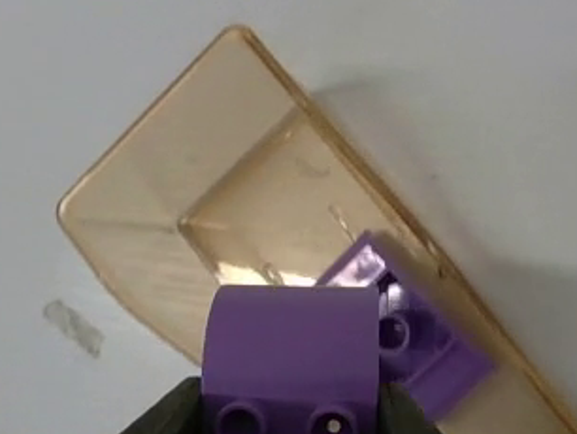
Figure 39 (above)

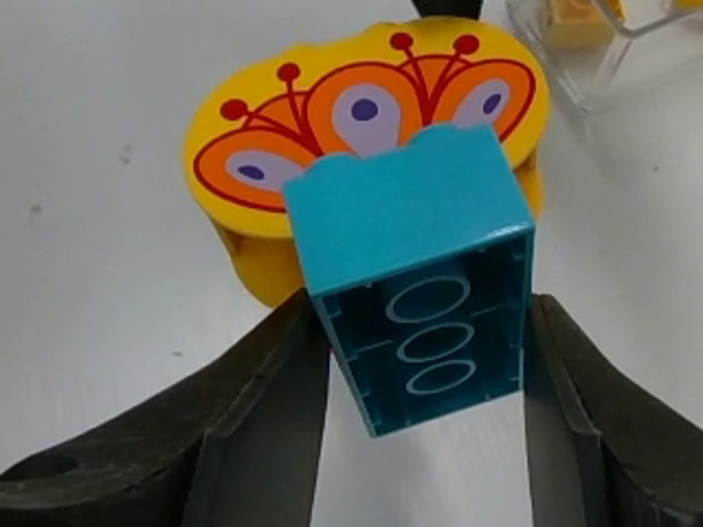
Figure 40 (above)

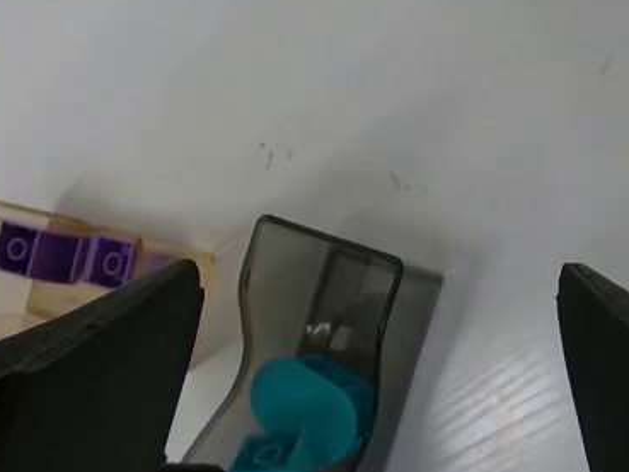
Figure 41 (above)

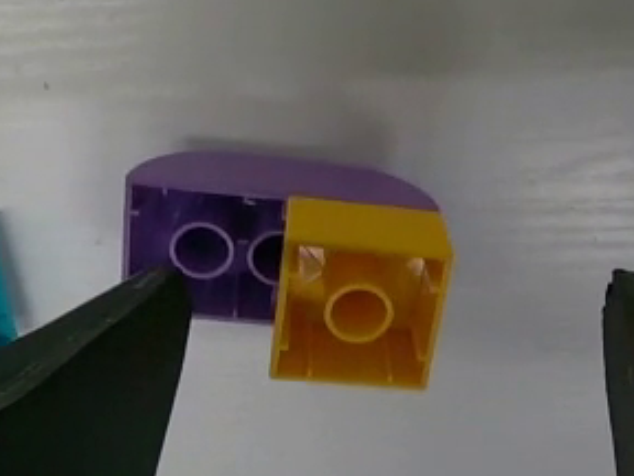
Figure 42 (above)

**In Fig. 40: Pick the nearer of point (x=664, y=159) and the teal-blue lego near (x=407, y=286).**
The teal-blue lego near (x=407, y=286).

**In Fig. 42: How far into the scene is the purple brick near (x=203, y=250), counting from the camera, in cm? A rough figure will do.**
18 cm.

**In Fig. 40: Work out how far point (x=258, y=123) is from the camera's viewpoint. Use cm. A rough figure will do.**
15 cm.

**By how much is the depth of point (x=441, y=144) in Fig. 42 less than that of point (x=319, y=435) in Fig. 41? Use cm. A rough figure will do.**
13 cm.

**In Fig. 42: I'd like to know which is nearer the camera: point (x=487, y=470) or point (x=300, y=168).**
Point (x=300, y=168).

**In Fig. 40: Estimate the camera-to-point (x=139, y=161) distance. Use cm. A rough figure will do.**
37 cm.

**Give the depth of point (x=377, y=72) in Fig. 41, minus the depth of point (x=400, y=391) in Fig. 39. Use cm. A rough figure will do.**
24 cm.

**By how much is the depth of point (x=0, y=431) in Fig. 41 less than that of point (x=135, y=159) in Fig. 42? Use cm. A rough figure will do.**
11 cm.

